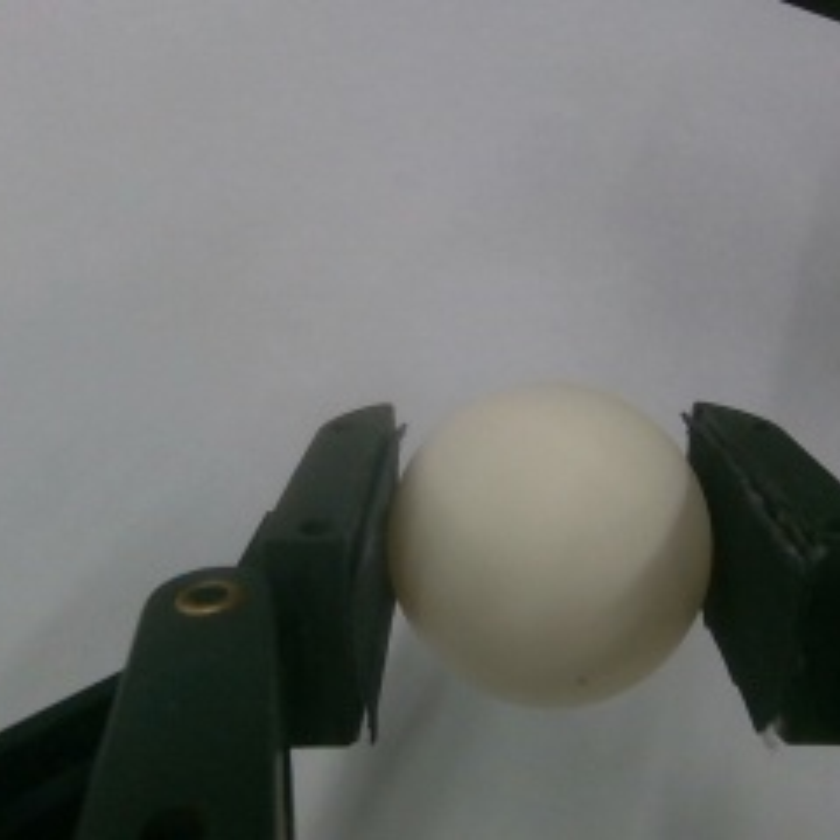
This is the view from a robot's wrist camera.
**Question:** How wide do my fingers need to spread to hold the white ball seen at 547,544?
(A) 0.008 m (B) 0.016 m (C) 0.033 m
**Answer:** C

